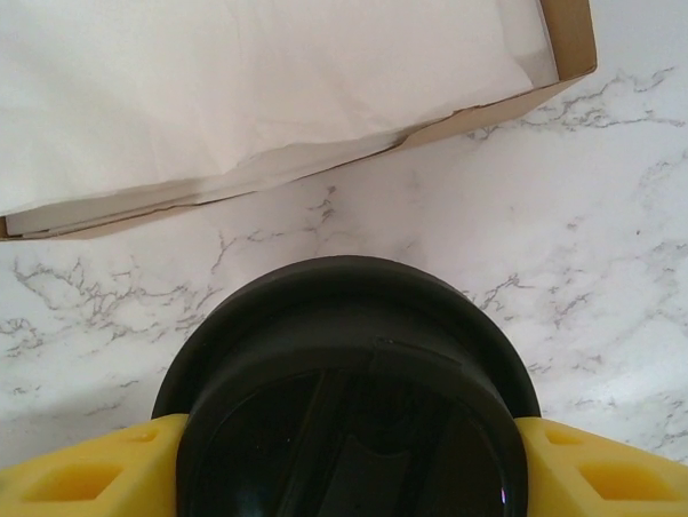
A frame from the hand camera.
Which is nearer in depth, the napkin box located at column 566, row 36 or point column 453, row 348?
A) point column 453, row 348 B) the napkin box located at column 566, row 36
A)

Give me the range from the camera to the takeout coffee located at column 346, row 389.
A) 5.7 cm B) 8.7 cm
B)

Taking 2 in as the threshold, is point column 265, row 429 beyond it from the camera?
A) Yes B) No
A)

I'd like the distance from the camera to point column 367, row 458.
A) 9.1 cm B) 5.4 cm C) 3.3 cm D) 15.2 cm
A)

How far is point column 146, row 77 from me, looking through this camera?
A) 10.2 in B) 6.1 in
B)

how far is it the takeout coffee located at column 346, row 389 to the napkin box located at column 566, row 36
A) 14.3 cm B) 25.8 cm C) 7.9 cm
A)

